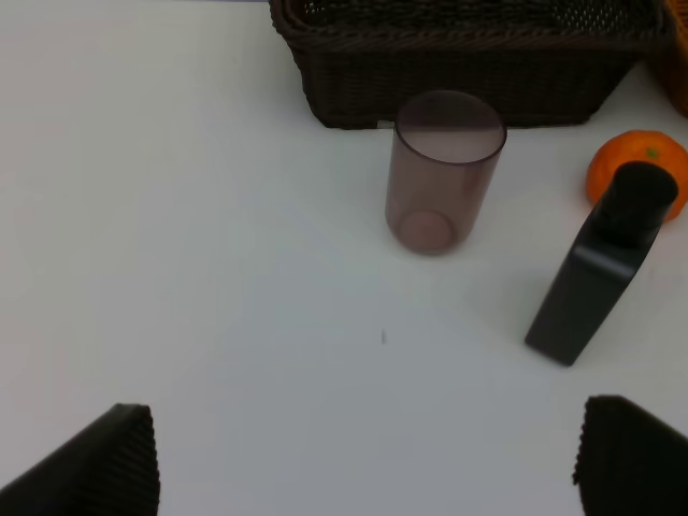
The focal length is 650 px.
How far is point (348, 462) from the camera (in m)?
0.369
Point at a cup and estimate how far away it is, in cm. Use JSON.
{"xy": [444, 172], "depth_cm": 38.5}
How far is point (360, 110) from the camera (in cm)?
50.7
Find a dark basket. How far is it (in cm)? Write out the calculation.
Location: (462, 59)
Endpoints: (297, 65), (633, 65)
Span in the image = 633 - 297 = 336 px
Actual span ≈ 24.2 cm
Depth = focal length * actual span / span in the image = 650 * 24.2 / 336 = 46.8 cm
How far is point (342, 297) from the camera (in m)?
0.436
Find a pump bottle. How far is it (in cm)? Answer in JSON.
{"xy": [600, 282], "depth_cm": 34.3}
